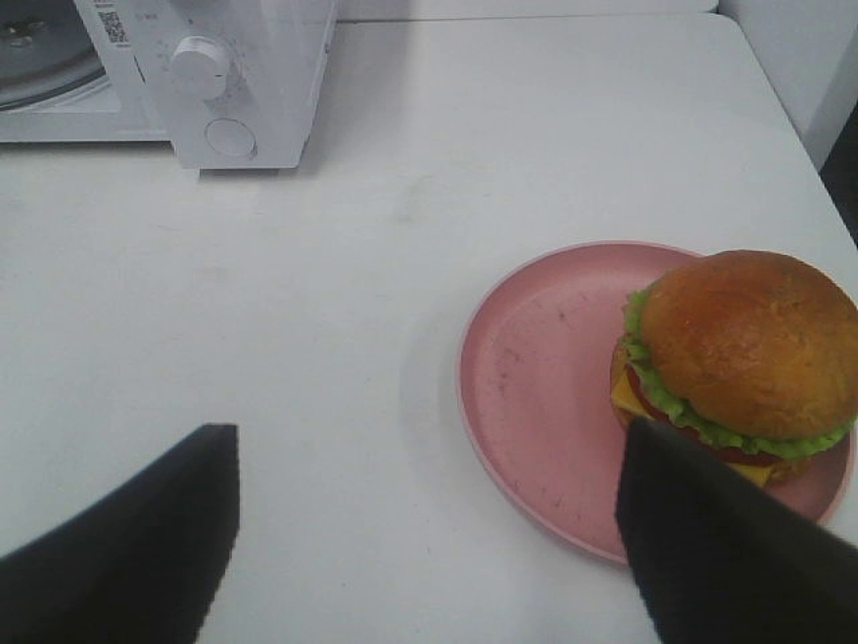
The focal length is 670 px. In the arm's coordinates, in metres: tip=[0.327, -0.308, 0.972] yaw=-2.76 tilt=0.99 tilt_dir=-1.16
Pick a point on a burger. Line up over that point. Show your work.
Burger: pixel (738, 352)
Spot straight below the gripper: below the picture
Offset right in the picture ≈ 0.136 m
Offset up in the picture ≈ 0.108 m
Picture right, in the arm's axes = (cos(yaw), sin(yaw)) = (cos(-2.76), sin(-2.76)) = (-0.928, -0.372)
Picture up, in the arm's axes = (-sin(yaw), cos(yaw)) = (0.372, -0.928)
Move = offset right * picture right + offset up * picture up = 0.136 * (-0.928, -0.372) + 0.108 * (0.372, -0.928) = (-0.086, -0.151) m
Goal = tip + move = (0.327, -0.308) + (-0.086, -0.151) = (0.241, -0.459) m
Distance to move = sqrt((-0.086)^2 + (-0.151)^2) = 0.174 m
Lined up already (within 0.02 m)? 0.174 >= 0.02, so no
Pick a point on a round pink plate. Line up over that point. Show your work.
Round pink plate: pixel (536, 391)
Spot straight below the gripper: below the picture
Offset right in the picture ≈ 0.062 m
Offset up in the picture ≈ 0.140 m
Picture right, in the arm's axes = (cos(yaw), sin(yaw)) = (cos(-2.76), sin(-2.76)) = (-0.928, -0.372)
Picture up, in the arm's axes = (-sin(yaw), cos(yaw)) = (0.372, -0.928)
Move = offset right * picture right + offset up * picture up = 0.062 * (-0.928, -0.372) + 0.140 * (0.372, -0.928) = (-0.005, -0.153) m
Goal = tip + move = (0.327, -0.308) + (-0.005, -0.153) = (0.322, -0.461) m
Distance to move = sqrt((-0.005)^2 + (-0.153)^2) = 0.153 m
Lined up already (within 0.02 m)? 0.153 >= 0.02, so no
